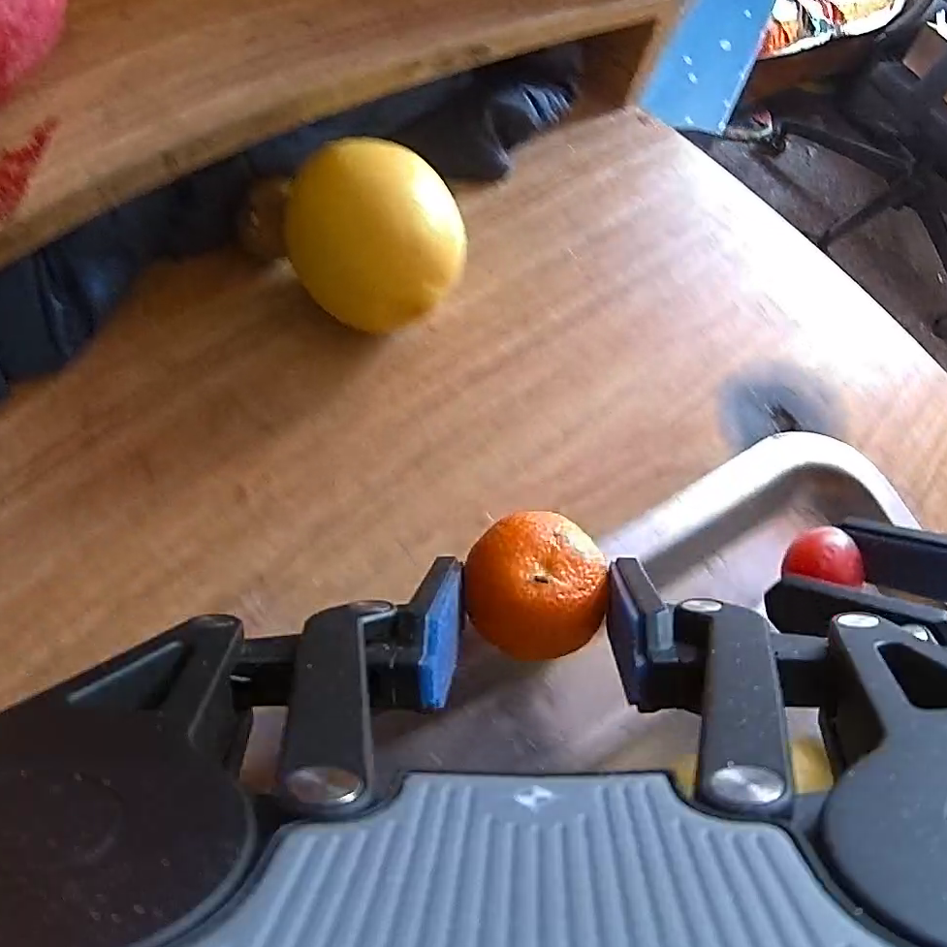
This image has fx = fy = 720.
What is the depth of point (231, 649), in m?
0.087
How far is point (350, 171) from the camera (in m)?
0.197
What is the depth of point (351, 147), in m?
0.202
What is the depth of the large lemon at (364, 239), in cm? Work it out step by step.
Real size ~ 5.2 cm
Edge pixels: (310, 294), (433, 171)
Size in pixels = sqrt((433 - 310)**2 + (294 - 171)**2) = 174 px
Distance from the camera = focal length * real size / size in pixels = 720 * 5.2 / 174 = 21.5 cm
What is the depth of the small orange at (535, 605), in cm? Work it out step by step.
Real size ~ 3.1 cm
Edge pixels: (535, 511), (535, 660)
Size in pixels = 660 - 511 = 149 px
Distance from the camera = focal length * real size / size in pixels = 720 * 3.1 / 149 = 15.0 cm
